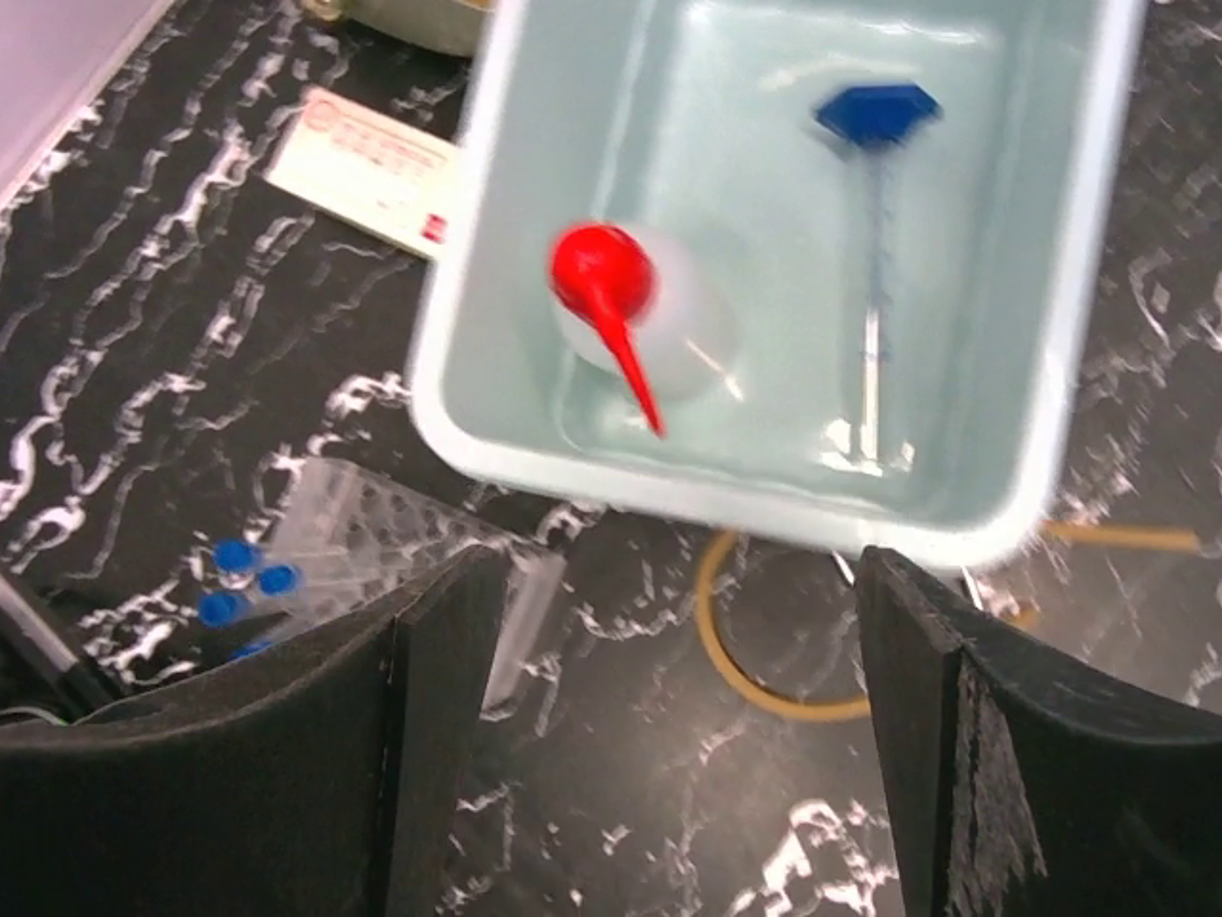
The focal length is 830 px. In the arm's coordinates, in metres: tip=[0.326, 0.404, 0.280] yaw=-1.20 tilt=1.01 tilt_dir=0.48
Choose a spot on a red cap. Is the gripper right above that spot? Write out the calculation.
Red cap: at (600, 272)
Going straight down, the gripper lands at: (781, 568)
Gap right in the picture ≈ -0.046 m
Gap up in the picture ≈ 0.096 m
Picture right, in the arm's axes = (cos(yaw), sin(yaw)) = (cos(-1.20), sin(-1.20)) = (0.362, -0.932)
Picture up, in the arm's axes = (-sin(yaw), cos(yaw)) = (0.932, 0.362)
Move = gap right * picture right + gap up * picture up = -0.046 * (0.362, -0.932) + 0.096 * (0.932, 0.362) = (0.073, 0.078) m
Goal = tip + move = (0.326, 0.404) + (0.073, 0.078) = (0.399, 0.482) m
Length of the move = sqrt(0.073^2 + 0.078^2) = 0.107 m
Lined up (within 0.02 m)? 0.107 >= 0.02, so no
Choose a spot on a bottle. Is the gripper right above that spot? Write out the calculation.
Bottle: at (646, 319)
Going straight down, the gripper lands at: (781, 568)
Gap right in the picture ≈ -0.038 m
Gap up in the picture ≈ 0.090 m
Picture right, in the arm's axes = (cos(yaw), sin(yaw)) = (cos(-1.20), sin(-1.20)) = (0.362, -0.932)
Picture up, in the arm's axes = (-sin(yaw), cos(yaw)) = (0.932, 0.362)
Move = gap right * picture right + gap up * picture up = -0.038 * (0.362, -0.932) + 0.090 * (0.932, 0.362) = (0.070, 0.068) m
Goal = tip + move = (0.326, 0.404) + (0.070, 0.068) = (0.396, 0.472) m
Length of the move = sqrt(0.070^2 + 0.068^2) = 0.098 m
Lined up (within 0.02 m)? 0.098 >= 0.02, so no
